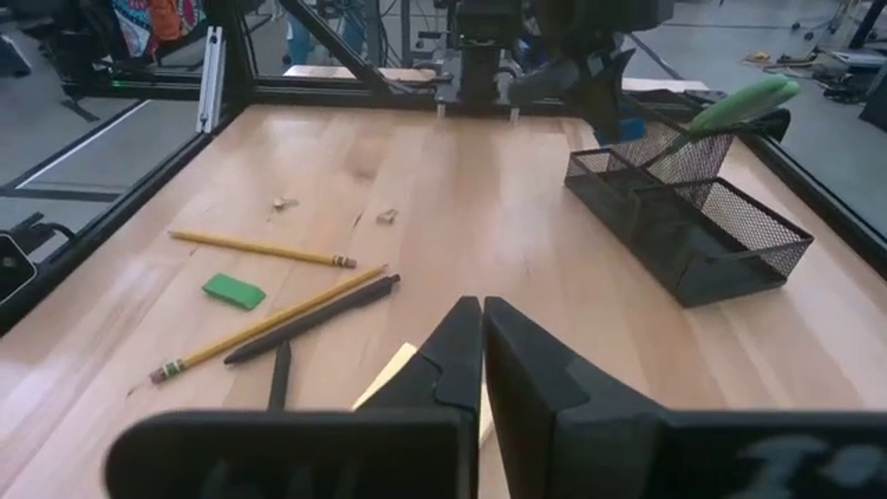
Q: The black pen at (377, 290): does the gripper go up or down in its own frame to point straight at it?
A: down
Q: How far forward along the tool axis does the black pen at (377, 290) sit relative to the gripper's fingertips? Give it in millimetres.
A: 232 millimetres
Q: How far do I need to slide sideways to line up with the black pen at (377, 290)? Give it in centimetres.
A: left by 6.3 centimetres
